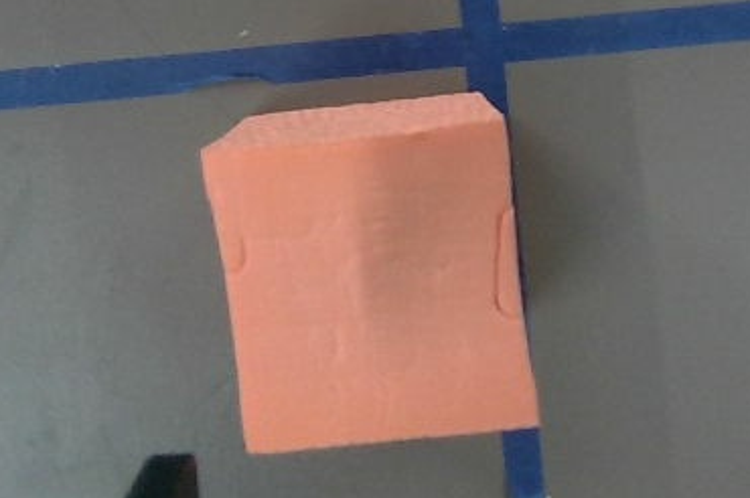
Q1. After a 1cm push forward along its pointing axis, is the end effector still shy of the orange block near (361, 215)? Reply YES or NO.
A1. YES

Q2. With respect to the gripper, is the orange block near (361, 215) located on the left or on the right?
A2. left

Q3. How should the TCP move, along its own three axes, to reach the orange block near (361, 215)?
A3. left 2.1cm; up 4.0cm; forward 2.3cm

